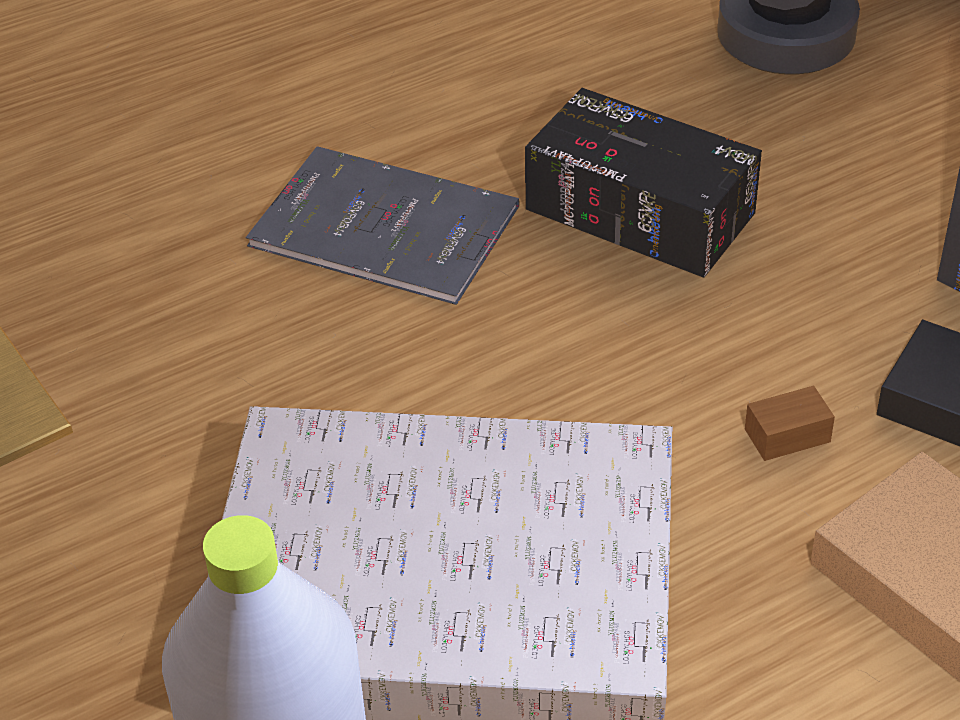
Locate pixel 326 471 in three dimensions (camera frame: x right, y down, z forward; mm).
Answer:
(-96, 70, 1143)

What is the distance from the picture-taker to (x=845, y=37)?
59.13 inches

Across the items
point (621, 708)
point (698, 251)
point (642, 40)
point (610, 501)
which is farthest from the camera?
point (642, 40)

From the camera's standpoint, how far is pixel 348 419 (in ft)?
3.85

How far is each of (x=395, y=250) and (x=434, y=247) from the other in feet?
0.10

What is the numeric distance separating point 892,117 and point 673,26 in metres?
0.21

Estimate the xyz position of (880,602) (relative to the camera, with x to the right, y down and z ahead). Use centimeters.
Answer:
(24.2, 14.7, 110.9)

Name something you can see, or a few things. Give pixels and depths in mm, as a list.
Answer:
- box (642, 181): 1322 mm
- book (384, 224): 1377 mm

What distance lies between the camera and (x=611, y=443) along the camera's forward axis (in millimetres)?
1153

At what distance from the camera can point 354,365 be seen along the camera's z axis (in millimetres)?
1285

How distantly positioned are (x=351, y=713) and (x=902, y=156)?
783mm

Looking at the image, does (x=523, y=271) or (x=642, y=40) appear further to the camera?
(x=642, y=40)

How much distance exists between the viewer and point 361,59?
154.2 centimetres

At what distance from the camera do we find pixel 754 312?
4.305ft

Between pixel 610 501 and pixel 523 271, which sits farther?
pixel 523 271

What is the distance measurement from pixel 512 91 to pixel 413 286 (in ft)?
0.82

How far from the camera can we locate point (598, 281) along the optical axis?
1.34 m

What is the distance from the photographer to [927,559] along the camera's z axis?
110.7 centimetres
